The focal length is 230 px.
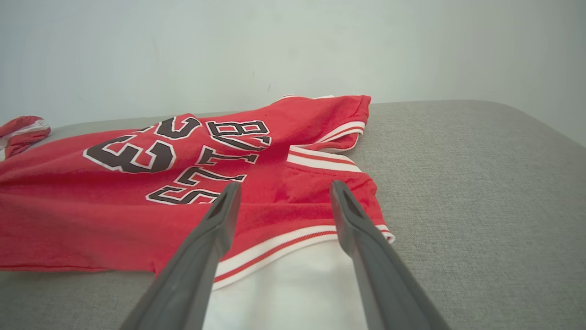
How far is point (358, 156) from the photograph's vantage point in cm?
25.6

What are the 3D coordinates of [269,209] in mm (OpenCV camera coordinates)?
(-20, 21, 175)

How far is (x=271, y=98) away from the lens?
0.580 m

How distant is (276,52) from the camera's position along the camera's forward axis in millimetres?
520

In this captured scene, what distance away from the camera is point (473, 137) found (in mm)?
275

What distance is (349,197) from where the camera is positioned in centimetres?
9.7

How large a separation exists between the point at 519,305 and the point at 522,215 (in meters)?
0.083

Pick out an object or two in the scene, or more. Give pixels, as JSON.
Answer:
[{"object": "red-and-white striped cuff band", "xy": [284, 243]}]

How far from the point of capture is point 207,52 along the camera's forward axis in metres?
0.534

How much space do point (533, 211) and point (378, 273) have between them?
207 mm

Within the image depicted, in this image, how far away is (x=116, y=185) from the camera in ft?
0.707

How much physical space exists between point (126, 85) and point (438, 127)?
75.3cm

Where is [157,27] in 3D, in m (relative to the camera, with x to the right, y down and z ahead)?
(-0.326, -0.367, 0.510)

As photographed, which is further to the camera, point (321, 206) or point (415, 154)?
point (415, 154)

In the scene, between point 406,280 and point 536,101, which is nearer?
point 406,280

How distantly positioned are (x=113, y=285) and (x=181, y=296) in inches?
6.31

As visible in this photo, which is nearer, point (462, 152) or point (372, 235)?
point (372, 235)

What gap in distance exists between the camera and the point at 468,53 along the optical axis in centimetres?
47.6
